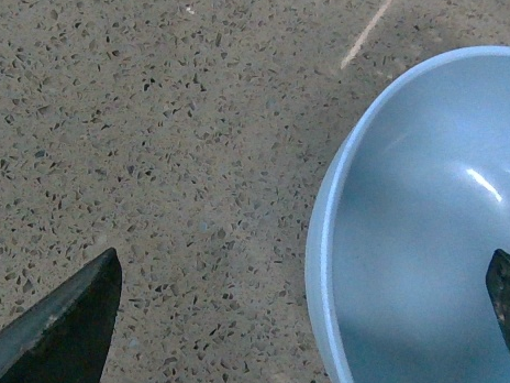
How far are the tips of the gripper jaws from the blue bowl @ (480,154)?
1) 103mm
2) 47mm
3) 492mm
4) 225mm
1)
